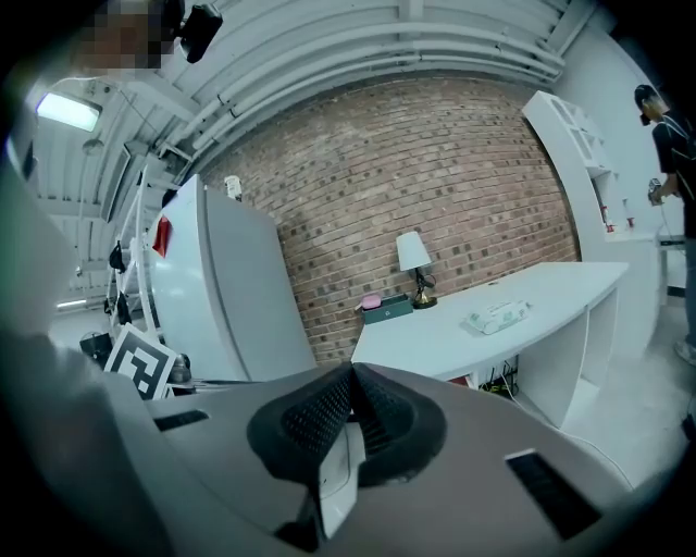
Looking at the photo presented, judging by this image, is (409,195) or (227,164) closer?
(409,195)

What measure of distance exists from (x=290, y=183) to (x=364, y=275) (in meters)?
0.85

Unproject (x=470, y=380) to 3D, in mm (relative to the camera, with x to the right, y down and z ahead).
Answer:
(359, 303, 390)

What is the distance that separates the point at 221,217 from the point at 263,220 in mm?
335

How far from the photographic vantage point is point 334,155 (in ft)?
3.25

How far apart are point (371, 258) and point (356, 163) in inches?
25.85

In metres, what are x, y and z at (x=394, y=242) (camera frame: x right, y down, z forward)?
(0.255, -0.230, 0.960)

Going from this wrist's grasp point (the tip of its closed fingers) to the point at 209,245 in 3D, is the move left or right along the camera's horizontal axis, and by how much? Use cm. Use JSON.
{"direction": "left", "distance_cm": 51.0}

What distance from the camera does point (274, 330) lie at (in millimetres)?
733

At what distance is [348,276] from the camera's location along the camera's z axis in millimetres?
1016

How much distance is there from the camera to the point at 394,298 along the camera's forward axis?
0.94 m

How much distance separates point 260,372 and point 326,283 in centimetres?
63.1

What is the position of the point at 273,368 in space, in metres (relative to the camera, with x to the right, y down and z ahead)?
(-0.346, 0.389, 0.637)

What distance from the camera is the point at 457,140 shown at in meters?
0.84

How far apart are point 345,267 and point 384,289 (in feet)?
0.91

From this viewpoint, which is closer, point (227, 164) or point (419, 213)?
point (419, 213)

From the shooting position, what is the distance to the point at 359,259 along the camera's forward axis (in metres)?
1.00

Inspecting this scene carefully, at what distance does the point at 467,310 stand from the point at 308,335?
0.96m

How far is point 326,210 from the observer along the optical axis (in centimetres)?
101.9

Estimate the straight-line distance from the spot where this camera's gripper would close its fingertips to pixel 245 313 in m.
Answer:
0.64

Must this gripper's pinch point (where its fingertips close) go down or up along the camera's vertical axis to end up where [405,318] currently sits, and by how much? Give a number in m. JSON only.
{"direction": "down", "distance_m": 0.135}

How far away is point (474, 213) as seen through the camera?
86.5 cm

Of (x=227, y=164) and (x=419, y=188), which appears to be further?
(x=227, y=164)

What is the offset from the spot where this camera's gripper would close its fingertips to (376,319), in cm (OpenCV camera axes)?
(13.7, 15.1, 73.3)

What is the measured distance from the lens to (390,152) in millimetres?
929
